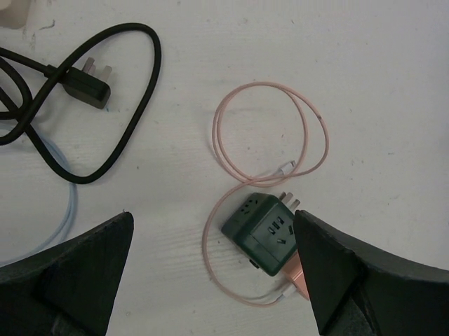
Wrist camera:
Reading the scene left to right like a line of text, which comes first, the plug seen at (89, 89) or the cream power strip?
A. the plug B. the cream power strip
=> B.
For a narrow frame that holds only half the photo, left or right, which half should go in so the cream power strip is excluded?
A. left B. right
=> B.
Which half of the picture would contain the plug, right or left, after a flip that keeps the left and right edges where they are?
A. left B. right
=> A.
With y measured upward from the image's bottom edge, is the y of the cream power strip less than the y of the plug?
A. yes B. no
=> B.
